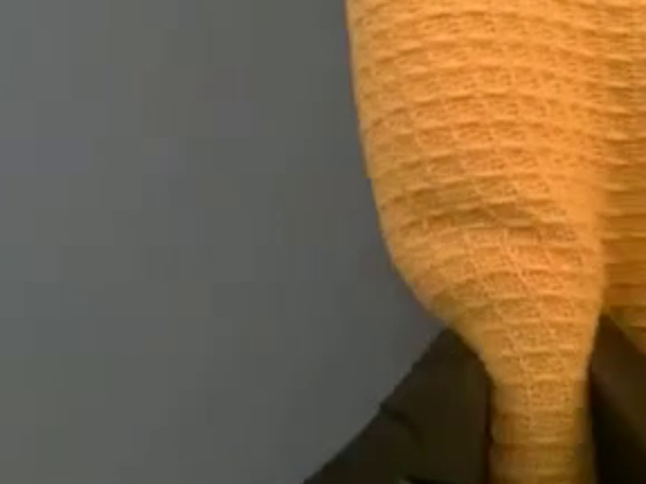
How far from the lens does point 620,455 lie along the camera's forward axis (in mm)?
74

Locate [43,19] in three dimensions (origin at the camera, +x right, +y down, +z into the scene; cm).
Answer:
(-4.2, -3.4, 12.0)

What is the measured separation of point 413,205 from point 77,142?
54 mm

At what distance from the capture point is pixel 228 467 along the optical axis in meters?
0.106

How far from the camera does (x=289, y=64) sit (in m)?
0.107

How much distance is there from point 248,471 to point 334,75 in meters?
0.057

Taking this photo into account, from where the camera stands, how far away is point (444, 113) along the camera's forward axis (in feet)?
0.296

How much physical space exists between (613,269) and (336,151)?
0.138 ft

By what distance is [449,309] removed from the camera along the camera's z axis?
0.294 ft

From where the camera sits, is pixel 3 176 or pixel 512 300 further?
pixel 3 176

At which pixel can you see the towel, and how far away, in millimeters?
(539, 343), 85 millimeters

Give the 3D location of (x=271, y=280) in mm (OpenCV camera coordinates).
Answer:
(-7, 5, 105)

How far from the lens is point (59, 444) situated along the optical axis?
0.376 ft

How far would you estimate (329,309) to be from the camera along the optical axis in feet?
0.336

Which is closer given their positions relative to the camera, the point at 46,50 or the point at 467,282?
the point at 467,282

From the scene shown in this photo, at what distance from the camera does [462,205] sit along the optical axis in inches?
3.55

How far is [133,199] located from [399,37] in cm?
4.7
